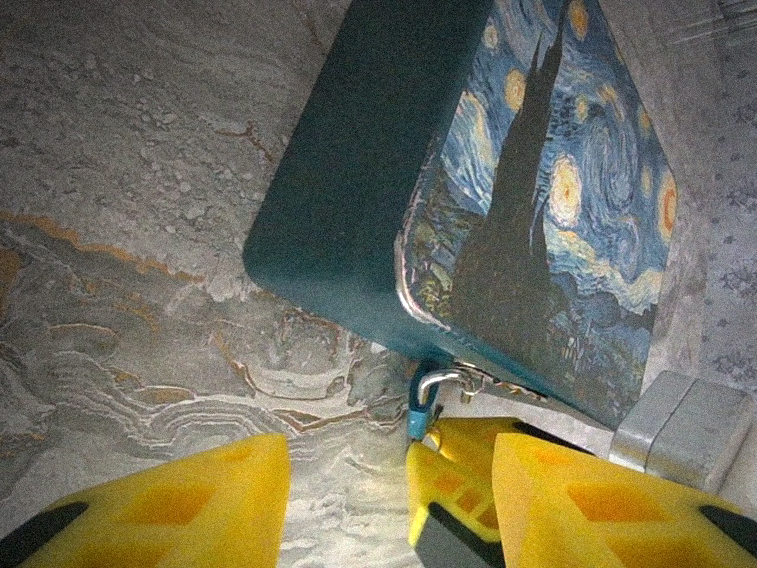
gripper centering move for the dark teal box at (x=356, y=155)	Left: 0.4 inches, up: 1.9 inches
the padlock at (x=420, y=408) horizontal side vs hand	Right
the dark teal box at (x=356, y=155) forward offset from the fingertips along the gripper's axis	2.3 inches
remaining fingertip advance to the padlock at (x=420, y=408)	3.4 inches
